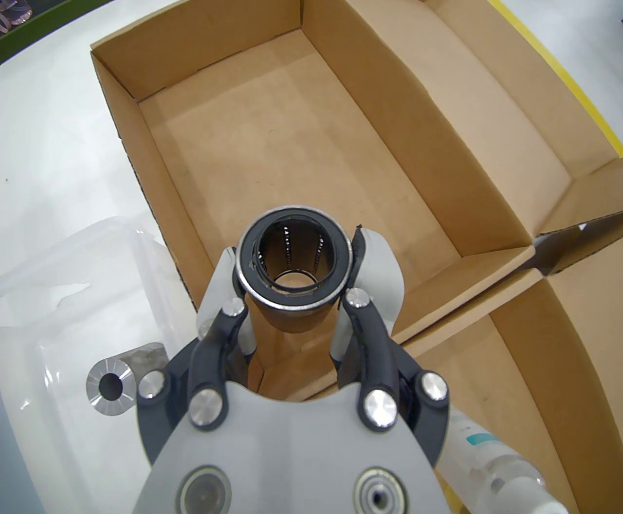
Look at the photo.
Operator: Is the point at (398, 220) in front of the point at (286, 444), as seen from the camera? (Y/N)
Robot: N
Operator: Camera-to-white bottle at (485, 451) range? Round it. Write numbers in words.
Robot: eleven centimetres
Operator: Could you tell me how far apart the bushing at (110, 387) and the white bottle at (485, 451) really are? Round it. Write numbers in words.
Robot: twenty-three centimetres
Operator: How far away from the viewer does the point at (238, 219) sit? Round it. Write numbers in words.
Robot: twenty-two centimetres
